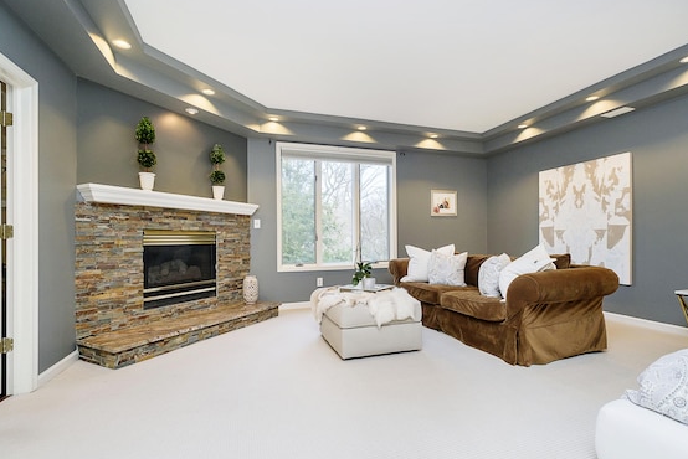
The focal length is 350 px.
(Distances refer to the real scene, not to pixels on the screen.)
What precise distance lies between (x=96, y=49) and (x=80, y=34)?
7.7 inches

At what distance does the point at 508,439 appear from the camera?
5.65 ft

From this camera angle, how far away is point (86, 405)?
7.24ft

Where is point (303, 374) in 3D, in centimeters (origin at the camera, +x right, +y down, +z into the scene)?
(-31, 112, 266)

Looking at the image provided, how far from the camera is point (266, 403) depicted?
2.18 meters

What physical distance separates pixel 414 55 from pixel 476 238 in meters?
3.95

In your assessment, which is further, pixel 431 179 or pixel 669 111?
pixel 431 179

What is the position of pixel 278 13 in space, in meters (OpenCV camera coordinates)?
(-0.49, -1.63, 2.69)

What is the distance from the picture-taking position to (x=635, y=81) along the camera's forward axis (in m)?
3.57

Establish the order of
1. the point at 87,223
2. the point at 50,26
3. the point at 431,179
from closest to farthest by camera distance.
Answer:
the point at 50,26, the point at 87,223, the point at 431,179

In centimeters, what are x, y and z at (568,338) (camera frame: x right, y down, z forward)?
(194, 94, 289)

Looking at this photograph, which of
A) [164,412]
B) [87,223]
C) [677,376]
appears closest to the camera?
[677,376]

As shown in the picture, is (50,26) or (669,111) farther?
(669,111)

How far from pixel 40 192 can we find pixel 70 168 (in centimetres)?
50

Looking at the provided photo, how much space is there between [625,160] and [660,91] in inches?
34.0

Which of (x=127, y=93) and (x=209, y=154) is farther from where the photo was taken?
(x=209, y=154)

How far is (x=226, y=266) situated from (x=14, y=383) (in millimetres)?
2345

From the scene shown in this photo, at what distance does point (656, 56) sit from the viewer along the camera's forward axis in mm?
3237

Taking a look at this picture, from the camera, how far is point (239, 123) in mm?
4504

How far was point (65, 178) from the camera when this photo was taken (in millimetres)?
2952

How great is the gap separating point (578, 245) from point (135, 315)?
5392 mm

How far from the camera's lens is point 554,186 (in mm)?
4989

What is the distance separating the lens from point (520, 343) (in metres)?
2.73
